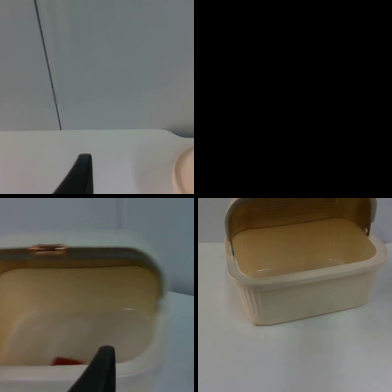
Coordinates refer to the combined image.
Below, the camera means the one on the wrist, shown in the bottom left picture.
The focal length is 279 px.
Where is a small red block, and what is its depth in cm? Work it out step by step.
Location: (67, 361)
Edges: (53, 361), (81, 361)
Apparent span = 81 − 53 = 28 px
Real span ≈ 5.5 cm
Distance = focal length × real span ÷ apparent span = 279 × 5.5 ÷ 28 = 54.8 cm
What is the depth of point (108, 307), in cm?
61.5
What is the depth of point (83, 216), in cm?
65.2
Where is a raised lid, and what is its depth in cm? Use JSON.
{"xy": [78, 249], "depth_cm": 41.8}
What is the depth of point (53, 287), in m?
0.589
